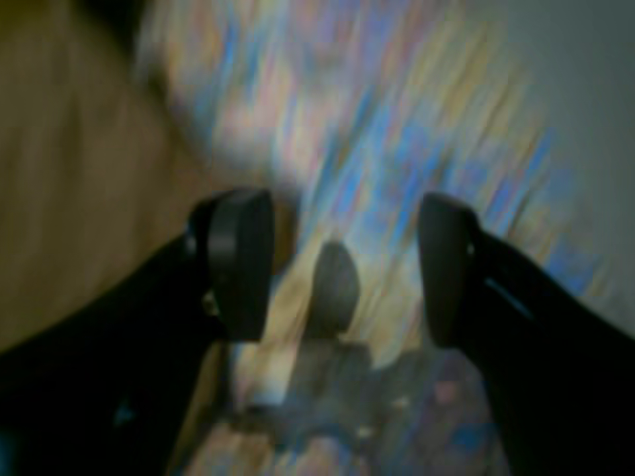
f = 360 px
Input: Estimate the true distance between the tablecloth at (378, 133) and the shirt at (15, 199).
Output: 194 mm
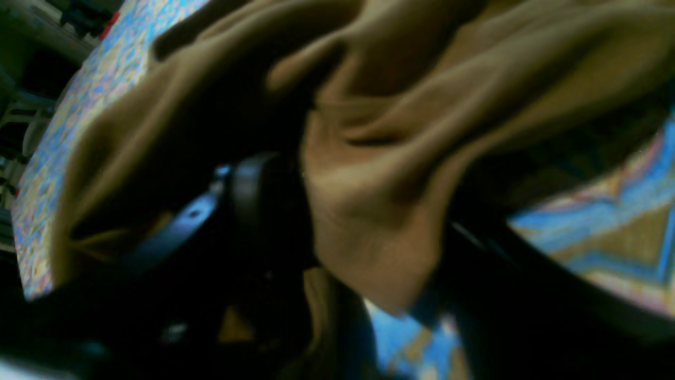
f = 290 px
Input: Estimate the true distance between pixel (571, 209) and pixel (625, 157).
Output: 19 mm
